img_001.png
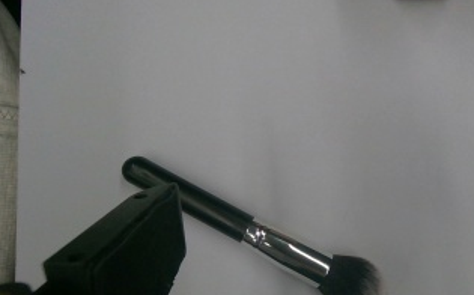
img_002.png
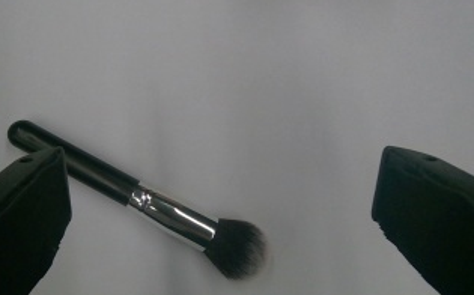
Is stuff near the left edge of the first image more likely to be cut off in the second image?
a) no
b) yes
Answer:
b)
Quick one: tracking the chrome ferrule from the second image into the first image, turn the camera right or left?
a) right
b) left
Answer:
a)
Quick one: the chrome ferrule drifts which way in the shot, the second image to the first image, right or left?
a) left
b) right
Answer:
b)
